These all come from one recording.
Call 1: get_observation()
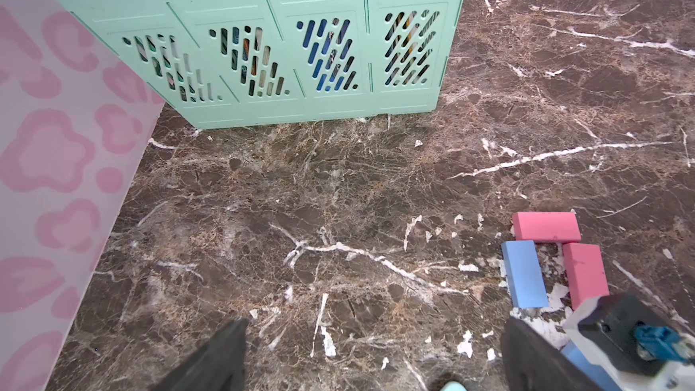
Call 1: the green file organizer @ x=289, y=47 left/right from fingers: 0.082m left
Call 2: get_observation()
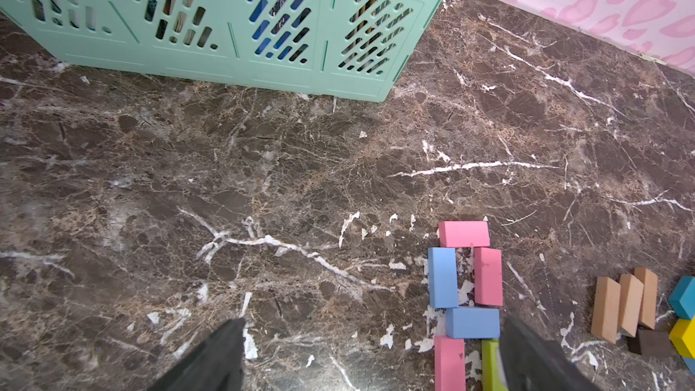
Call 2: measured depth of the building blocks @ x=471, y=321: 0.293m
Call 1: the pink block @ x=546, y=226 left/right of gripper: Right
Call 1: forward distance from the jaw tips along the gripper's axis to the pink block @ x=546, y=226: 0.169m
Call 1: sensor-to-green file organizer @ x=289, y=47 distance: 0.260m
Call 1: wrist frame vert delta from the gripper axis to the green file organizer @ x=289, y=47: 0.079m up
